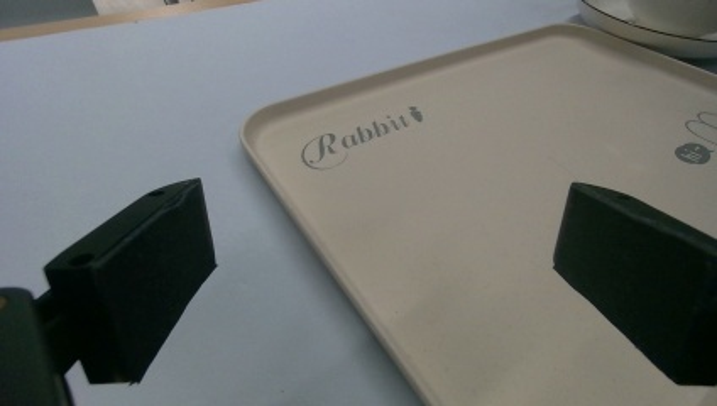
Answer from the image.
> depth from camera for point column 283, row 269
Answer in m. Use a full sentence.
The z-distance from the camera to point column 283, row 269 is 0.173m.
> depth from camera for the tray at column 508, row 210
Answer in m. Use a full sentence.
The z-distance from the camera to the tray at column 508, row 210 is 0.205m.
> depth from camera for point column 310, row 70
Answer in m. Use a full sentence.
The z-distance from the camera to point column 310, row 70 is 0.314m.
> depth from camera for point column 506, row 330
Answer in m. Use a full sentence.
The z-distance from the camera to point column 506, row 330 is 0.156m.
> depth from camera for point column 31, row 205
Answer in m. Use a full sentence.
The z-distance from the camera to point column 31, row 205 is 0.192m.
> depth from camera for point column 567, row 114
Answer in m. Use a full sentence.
The z-distance from the camera to point column 567, row 114 is 0.277m.
